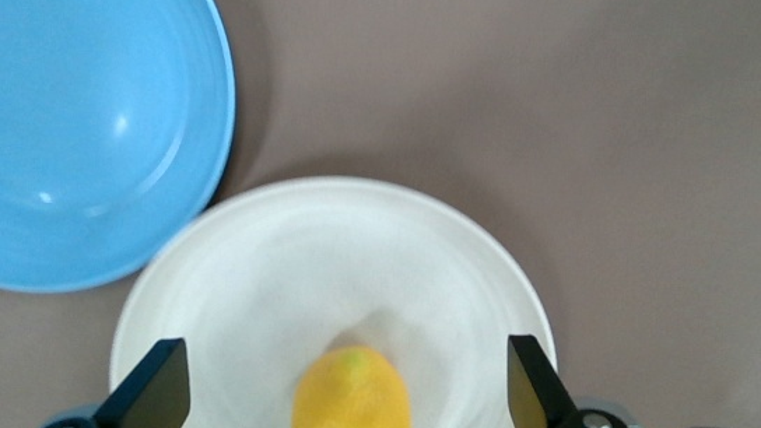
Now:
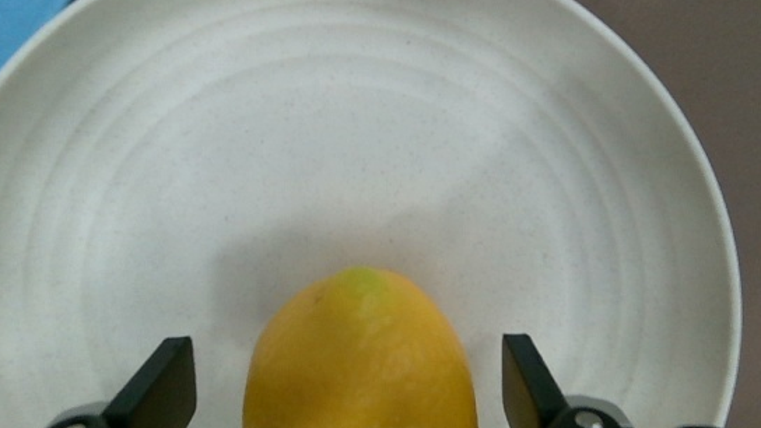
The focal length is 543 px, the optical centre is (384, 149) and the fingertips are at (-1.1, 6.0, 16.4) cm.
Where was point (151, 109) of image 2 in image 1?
[234, 257]
